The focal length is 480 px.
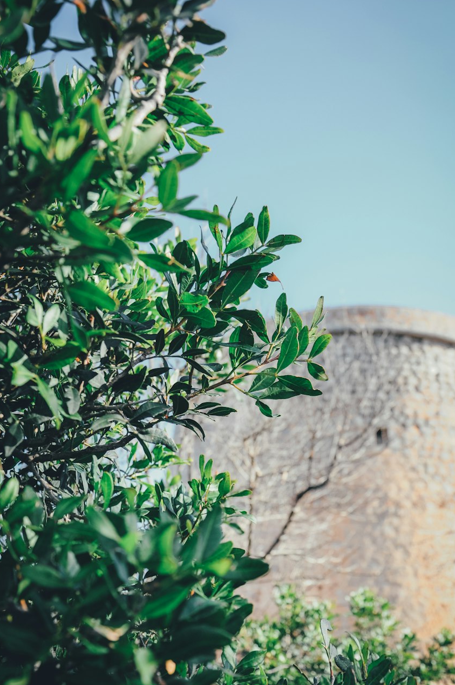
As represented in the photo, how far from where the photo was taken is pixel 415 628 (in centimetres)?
507

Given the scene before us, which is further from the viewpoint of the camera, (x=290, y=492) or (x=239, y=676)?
(x=290, y=492)

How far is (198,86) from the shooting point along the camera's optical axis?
113 centimetres

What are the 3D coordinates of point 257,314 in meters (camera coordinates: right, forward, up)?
(0.06, 1.02, 0.06)

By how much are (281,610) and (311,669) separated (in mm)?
678

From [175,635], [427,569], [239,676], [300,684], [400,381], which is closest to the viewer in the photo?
[175,635]

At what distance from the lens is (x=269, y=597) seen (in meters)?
5.84

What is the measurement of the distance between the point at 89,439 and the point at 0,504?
0.78m

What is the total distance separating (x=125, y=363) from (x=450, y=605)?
19.1ft

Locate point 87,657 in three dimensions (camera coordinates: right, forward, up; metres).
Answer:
(-0.17, 0.60, -0.39)

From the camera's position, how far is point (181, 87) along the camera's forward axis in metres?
1.05

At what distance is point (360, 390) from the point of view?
21.4ft

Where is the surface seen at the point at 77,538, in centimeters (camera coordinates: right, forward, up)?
(-24, 75, -31)

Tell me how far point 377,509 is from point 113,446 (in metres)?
5.53

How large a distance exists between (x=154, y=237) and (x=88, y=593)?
51cm

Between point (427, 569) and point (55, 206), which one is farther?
point (427, 569)

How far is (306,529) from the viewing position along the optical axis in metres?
5.74

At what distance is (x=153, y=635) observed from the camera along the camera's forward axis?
45.3 inches

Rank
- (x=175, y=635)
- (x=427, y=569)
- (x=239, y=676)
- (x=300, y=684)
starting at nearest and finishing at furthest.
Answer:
(x=175, y=635) → (x=239, y=676) → (x=300, y=684) → (x=427, y=569)

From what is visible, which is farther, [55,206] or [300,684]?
[300,684]

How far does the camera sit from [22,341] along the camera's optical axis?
3.68ft

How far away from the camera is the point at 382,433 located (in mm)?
6289

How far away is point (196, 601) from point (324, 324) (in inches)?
250
